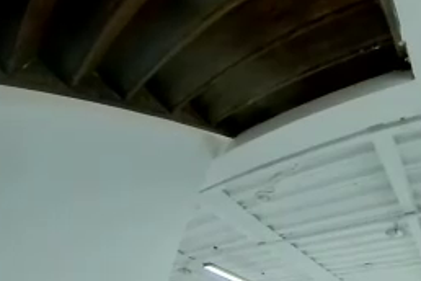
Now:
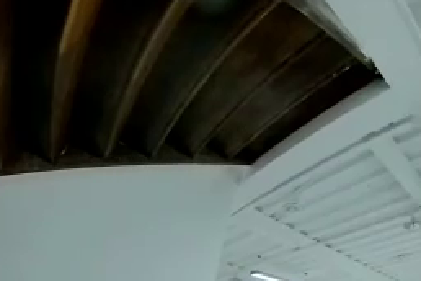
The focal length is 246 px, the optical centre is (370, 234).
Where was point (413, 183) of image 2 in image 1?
[403, 188]
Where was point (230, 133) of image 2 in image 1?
[221, 93]
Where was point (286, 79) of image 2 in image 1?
[307, 42]
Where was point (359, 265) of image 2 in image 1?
[323, 270]
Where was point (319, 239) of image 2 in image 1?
[285, 236]
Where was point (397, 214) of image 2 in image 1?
[376, 220]
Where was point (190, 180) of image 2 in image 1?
[162, 139]
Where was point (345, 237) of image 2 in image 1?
[314, 238]
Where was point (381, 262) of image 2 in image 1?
[345, 269]
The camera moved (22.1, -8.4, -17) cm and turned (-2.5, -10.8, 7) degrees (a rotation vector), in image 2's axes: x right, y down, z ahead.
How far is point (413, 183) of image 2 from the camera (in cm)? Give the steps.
In image 1: (403, 188)
Lens distortion: small
Corrected for the turn = (403, 188) rotated by (2.5, 10.8, -7) degrees = (446, 168)
Parallax in x = 446 - 413 = 33 px
Pixels from centre = 446 - 370 = 76 px
Depth = (focal length * move right - pixels from centre * move ahead) / parallax = (246 * 22.1 - 76 * (-17)) / 33 = (5436.6 - (-1292)) / 33 = 6728.6 / 33 = 203.9 cm
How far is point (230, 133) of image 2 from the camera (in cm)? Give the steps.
In image 1: (221, 93)
Lens distortion: too large to triangulate
Depth ≈ 141.9 cm
